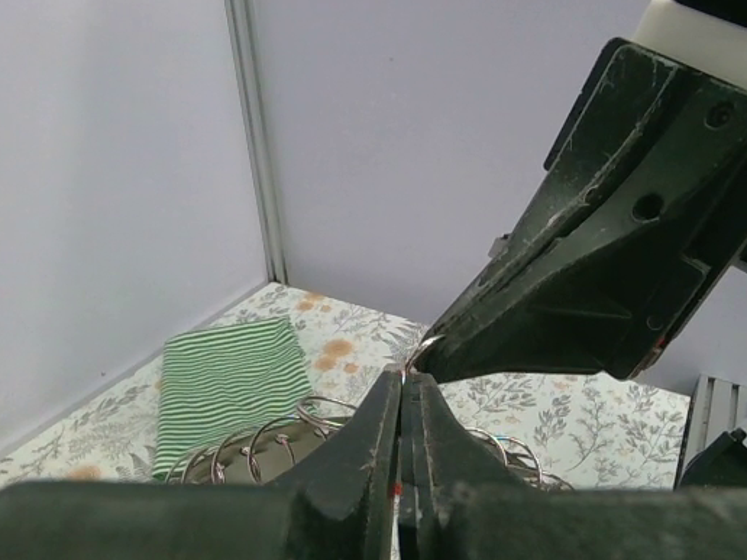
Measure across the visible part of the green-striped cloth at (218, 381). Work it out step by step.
Actual span: about 20.8 cm
Opposite edges: (160, 412), (297, 341)
Span in the image = sqrt((297 - 160)^2 + (412 - 341)^2) = 154 px
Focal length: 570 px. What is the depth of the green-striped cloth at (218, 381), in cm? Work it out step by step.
Distance = focal length * actual span / span in the image = 570 * 20.8 / 154 = 77.0 cm
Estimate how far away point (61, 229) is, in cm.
68.3
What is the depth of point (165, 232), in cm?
82.2
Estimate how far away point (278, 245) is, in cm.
102.2
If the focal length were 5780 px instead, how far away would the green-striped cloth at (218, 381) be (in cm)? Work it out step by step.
Distance = focal length * actual span / span in the image = 5780 * 20.8 / 154 = 780.7 cm
